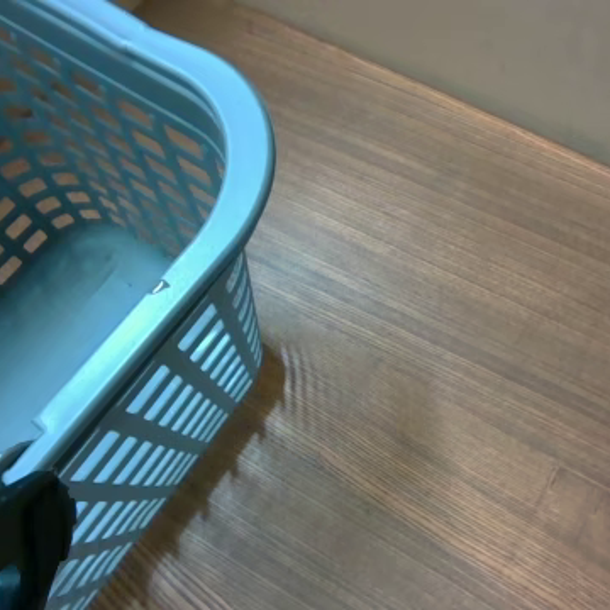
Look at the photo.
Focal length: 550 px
[request] Sideways distance, fingertips to the basket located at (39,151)?
[reply] Roughly 230 millimetres to the left.
[request] How far ahead of your fingertips is the basket, counting only the way the gripper faces?
[reply] Around 352 millimetres forward.
